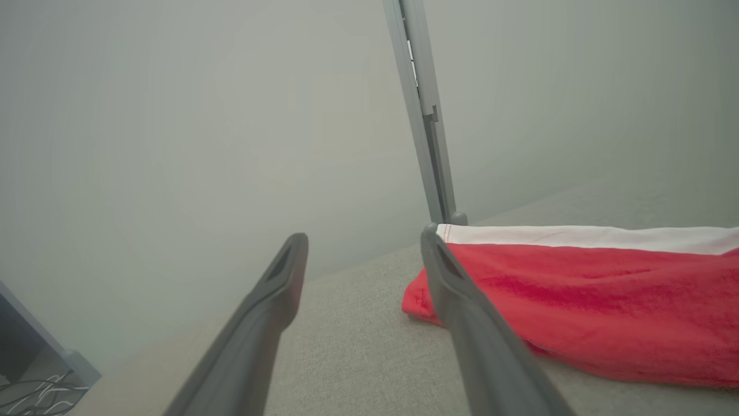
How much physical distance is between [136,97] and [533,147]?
0.806m

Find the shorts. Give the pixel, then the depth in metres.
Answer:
(577,306), 0.195 metres

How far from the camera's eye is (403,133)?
0.591 meters

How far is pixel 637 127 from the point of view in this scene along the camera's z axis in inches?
26.52

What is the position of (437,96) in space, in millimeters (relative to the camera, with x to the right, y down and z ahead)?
(136, -258, 577)

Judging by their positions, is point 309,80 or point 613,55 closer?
point 309,80

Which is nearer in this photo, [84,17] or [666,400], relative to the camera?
[666,400]

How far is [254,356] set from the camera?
2.48 inches

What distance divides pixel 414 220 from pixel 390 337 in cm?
44.8

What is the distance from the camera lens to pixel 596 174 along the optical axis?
708 mm

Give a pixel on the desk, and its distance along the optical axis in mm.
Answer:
(346, 347), 253 mm

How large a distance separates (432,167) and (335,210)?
9.25 inches

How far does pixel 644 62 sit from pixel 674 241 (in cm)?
65.6

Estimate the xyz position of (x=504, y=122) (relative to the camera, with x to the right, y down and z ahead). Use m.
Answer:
(0.295, -0.219, 0.618)

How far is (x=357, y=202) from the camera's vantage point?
2.059 ft

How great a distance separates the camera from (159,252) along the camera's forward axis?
585 mm

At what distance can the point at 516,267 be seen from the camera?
25.8 centimetres

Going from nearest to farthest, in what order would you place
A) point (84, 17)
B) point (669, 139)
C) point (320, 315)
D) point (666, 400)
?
point (666, 400) → point (320, 315) → point (84, 17) → point (669, 139)

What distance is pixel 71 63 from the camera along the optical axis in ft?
1.432
